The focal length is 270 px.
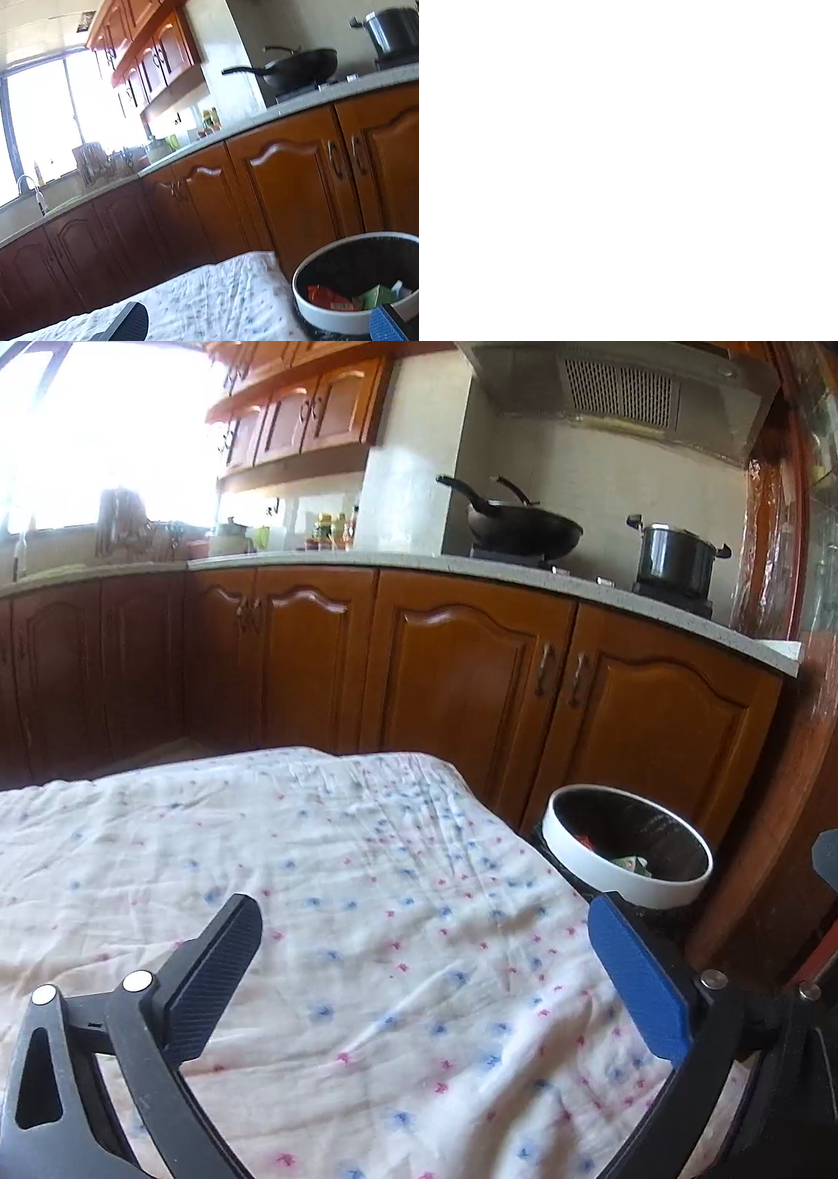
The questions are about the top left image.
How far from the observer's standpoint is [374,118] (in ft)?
1.872

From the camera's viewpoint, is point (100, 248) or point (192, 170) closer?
point (192, 170)

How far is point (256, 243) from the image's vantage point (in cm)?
105.2

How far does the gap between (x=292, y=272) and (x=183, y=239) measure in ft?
2.485

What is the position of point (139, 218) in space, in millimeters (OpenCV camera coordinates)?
(-458, 293, 1675)

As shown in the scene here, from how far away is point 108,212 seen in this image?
1.582 meters

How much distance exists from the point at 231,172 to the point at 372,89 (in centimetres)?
61.6

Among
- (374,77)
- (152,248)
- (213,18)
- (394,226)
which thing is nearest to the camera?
(374,77)

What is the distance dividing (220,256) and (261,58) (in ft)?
3.293

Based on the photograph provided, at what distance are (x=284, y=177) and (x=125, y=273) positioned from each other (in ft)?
3.980

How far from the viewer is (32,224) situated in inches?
52.31

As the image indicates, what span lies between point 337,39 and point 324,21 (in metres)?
0.117

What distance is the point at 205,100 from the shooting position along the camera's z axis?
188.7 cm

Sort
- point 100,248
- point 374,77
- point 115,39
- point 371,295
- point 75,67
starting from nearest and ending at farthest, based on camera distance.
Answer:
1. point 371,295
2. point 374,77
3. point 100,248
4. point 115,39
5. point 75,67

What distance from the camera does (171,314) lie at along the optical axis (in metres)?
0.416

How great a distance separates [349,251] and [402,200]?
337mm

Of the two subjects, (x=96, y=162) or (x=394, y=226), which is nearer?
(x=394, y=226)

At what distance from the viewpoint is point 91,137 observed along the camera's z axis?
2237 millimetres

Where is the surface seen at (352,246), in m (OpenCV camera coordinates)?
(0.231, 0.118, 0.375)

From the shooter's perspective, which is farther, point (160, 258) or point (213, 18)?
point (160, 258)

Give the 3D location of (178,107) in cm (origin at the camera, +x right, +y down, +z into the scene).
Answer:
(-26.2, -52.2, 215.0)

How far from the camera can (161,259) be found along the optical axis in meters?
1.682

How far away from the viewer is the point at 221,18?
1.235m
